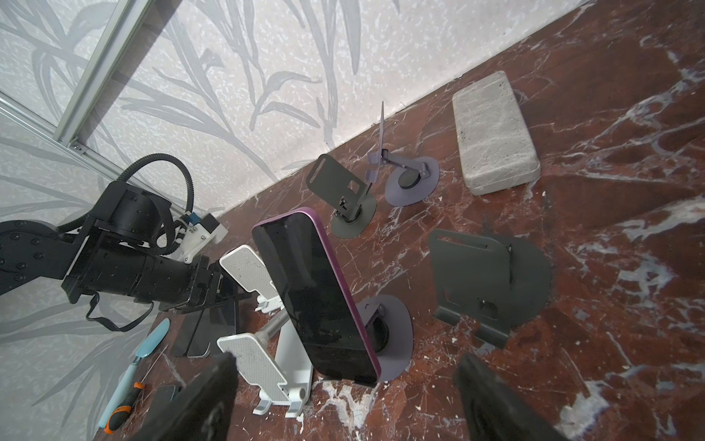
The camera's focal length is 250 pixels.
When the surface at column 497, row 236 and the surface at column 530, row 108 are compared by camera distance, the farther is the surface at column 530, row 108.
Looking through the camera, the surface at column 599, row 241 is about 19.9 centimetres away.
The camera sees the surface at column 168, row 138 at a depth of 64.2 centimetres.
